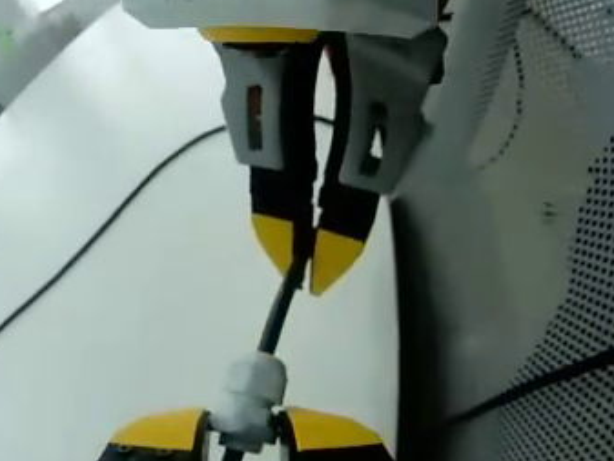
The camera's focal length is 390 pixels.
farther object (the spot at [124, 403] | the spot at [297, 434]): The spot at [124, 403]
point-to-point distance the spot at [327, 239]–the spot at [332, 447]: 3.5 inches
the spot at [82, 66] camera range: 35.2 inches
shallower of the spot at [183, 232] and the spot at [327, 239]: The spot at [327, 239]
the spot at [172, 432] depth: 3.4 inches
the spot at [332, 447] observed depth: 3.3 inches
